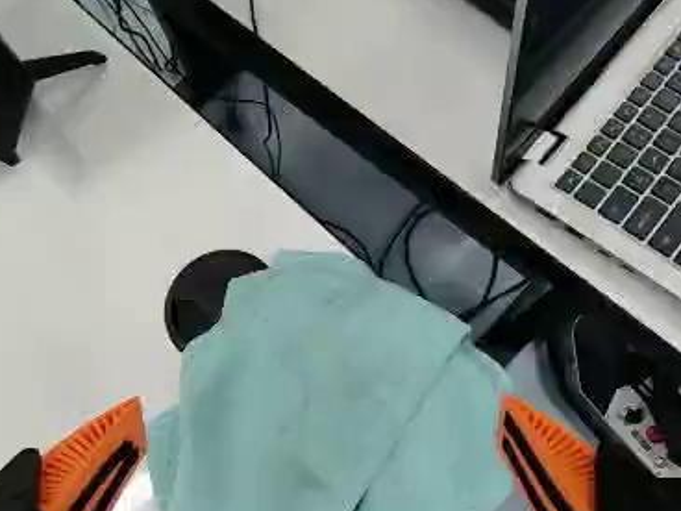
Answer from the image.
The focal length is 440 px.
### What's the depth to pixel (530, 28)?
23.3 cm from the camera.

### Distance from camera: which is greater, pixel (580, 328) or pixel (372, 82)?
Pixel (580, 328) is more distant.

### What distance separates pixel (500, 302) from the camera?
Around 108.4 cm.

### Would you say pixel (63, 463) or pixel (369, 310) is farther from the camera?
Looks like pixel (369, 310).

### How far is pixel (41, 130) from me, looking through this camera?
39.5 cm.

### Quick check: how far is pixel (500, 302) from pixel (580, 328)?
Looks like 18.6 cm.

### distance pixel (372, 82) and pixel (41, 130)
Looks like 29.4 cm.

